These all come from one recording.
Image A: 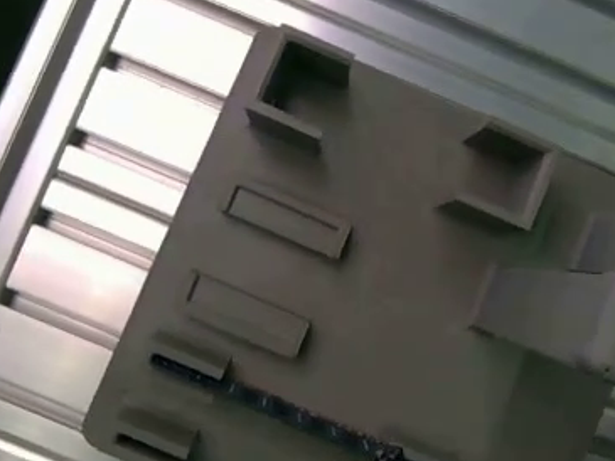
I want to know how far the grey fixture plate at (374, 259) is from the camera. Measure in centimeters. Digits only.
30.2
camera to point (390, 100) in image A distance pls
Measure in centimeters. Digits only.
30.4
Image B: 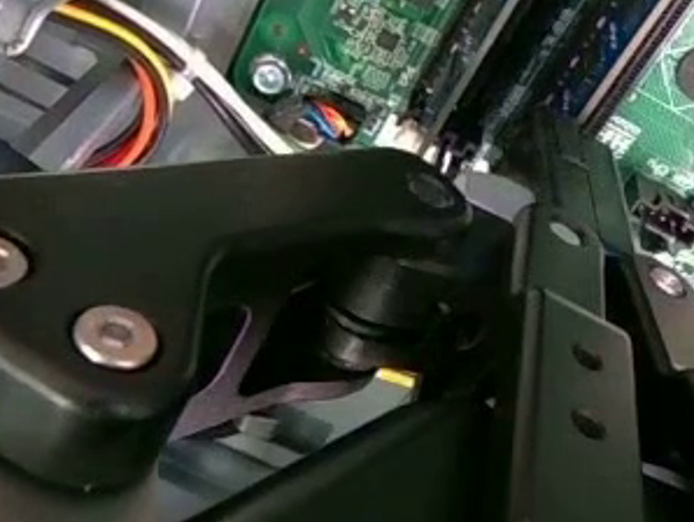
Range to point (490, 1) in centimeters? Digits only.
14.9
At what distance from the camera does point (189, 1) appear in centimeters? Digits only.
18.3
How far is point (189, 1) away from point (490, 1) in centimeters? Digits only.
6.4
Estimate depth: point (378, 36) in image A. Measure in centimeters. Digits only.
31.0
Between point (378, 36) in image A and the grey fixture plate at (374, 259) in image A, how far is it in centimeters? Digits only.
10.5
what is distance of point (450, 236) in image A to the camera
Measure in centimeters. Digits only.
30.3
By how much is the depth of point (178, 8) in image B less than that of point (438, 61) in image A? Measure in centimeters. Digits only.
12.6
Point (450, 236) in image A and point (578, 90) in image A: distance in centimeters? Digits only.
9.5
